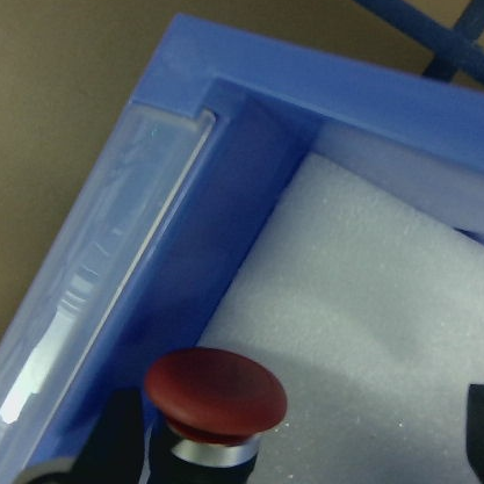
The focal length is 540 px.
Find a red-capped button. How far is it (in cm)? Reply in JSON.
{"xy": [215, 396], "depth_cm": 13.3}
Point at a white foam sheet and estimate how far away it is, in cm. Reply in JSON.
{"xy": [375, 309], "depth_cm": 17.1}
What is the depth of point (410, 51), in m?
0.196
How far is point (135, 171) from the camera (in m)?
0.140
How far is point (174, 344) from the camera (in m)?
0.163
